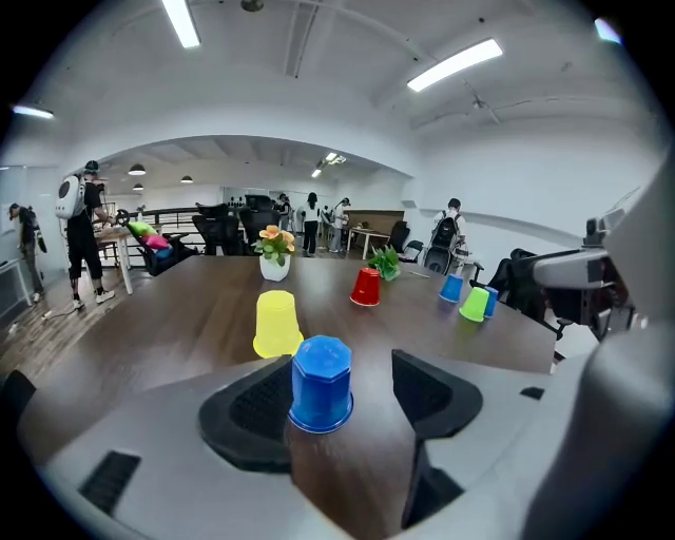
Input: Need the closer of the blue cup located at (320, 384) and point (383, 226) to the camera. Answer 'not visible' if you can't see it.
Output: the blue cup located at (320, 384)
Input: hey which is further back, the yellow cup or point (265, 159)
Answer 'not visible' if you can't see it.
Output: point (265, 159)
